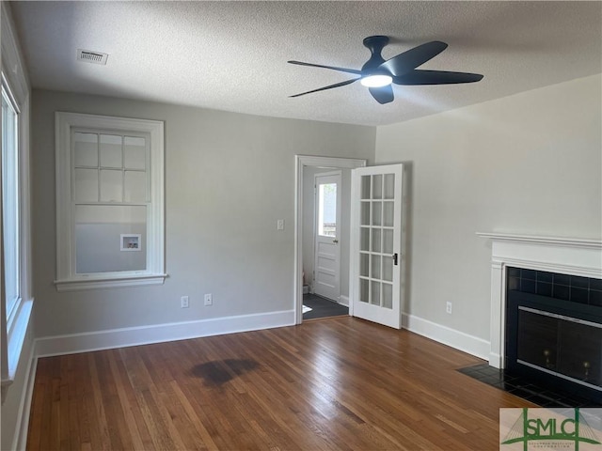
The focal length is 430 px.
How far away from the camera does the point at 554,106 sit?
3574 millimetres

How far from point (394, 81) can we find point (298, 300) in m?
3.15

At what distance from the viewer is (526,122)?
3.80 metres

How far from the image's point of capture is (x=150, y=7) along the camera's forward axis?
2.25 meters

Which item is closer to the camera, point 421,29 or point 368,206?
point 421,29

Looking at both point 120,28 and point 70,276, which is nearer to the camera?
point 120,28

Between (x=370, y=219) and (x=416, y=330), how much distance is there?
4.69ft

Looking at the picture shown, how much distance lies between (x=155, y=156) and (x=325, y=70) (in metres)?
2.09

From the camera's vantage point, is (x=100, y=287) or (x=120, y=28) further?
(x=100, y=287)

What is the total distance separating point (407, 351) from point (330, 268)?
8.45ft

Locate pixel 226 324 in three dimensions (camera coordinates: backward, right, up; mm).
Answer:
(-4840, -832, -1105)

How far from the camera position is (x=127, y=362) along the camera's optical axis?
3926 millimetres

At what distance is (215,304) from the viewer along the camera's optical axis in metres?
4.78

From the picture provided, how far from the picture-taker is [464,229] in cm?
441

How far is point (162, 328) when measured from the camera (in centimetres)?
453

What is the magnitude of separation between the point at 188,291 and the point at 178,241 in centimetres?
55

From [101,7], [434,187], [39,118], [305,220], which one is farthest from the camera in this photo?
[305,220]

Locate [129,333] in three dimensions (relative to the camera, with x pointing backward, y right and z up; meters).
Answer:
(-4.37, -1.73, -1.08)

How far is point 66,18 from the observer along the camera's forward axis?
7.89ft

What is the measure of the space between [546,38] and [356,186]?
10.2ft

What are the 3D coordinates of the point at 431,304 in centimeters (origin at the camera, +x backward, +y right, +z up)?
(-481, 144, -88)

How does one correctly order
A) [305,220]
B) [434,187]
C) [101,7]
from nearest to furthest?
1. [101,7]
2. [434,187]
3. [305,220]

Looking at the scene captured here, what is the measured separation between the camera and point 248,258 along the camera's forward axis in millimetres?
4941
